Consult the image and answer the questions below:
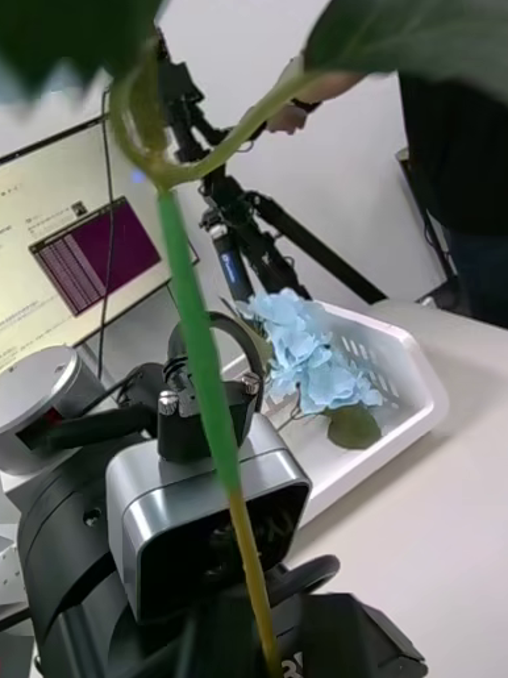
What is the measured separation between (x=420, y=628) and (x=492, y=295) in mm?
682

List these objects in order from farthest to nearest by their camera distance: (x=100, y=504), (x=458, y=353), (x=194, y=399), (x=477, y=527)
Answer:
1. (x=458, y=353)
2. (x=477, y=527)
3. (x=100, y=504)
4. (x=194, y=399)

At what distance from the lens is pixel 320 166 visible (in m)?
2.207

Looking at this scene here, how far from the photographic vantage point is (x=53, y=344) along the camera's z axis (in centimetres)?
173.8

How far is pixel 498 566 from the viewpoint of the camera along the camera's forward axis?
1.337 ft

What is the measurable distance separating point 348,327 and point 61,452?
491 millimetres

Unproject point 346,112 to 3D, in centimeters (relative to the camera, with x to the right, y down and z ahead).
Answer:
(39.1, -95.2, 218.5)

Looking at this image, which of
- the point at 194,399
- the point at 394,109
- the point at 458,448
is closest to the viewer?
the point at 194,399

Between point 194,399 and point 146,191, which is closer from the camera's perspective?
point 194,399

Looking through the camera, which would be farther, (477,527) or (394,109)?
(394,109)

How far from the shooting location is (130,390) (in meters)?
0.262

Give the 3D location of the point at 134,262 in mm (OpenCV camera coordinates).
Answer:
(-443, -284, 1949)

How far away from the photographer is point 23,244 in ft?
5.524

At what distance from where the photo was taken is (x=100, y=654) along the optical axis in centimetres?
14.4

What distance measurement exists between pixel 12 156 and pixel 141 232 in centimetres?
49.2

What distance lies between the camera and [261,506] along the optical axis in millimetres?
110

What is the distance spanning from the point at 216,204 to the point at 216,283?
4.412ft

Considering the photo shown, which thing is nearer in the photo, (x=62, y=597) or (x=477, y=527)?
(x=62, y=597)

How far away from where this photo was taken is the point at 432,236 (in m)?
2.410

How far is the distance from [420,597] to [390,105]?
2227 mm

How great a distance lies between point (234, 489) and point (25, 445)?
170 mm

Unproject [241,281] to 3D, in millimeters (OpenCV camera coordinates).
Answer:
(-23, -108, 977)

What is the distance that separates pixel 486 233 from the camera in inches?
33.92
